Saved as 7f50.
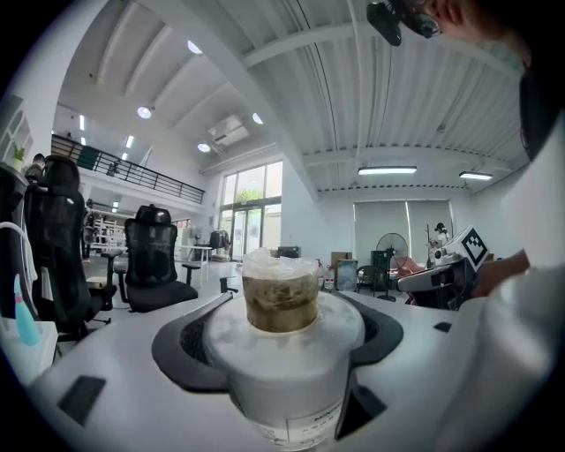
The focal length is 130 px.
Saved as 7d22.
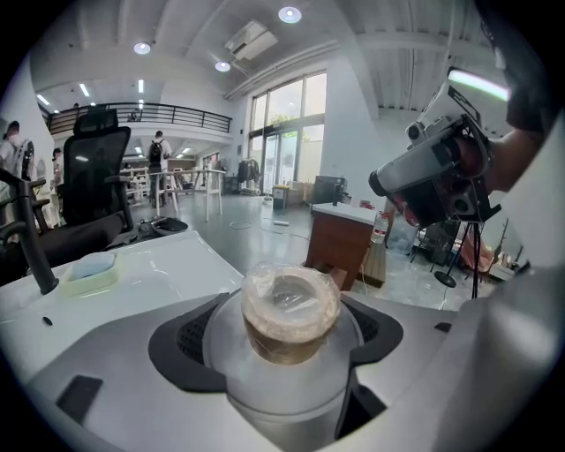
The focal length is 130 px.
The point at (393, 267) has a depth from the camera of 1.56 meters.
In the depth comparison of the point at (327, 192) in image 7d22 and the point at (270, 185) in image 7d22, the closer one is the point at (327, 192) in image 7d22.
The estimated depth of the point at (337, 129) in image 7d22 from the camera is 2.64 meters.
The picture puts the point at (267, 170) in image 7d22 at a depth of 4.73 meters.
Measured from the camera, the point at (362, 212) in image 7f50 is 3.67 meters away.
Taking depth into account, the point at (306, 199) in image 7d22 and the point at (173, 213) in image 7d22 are 3.28 meters apart.
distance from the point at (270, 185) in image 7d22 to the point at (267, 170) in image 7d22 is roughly 0.58 meters
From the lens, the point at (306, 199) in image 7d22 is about 3.79 meters away.
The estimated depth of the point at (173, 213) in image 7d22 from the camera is 2.10 meters.
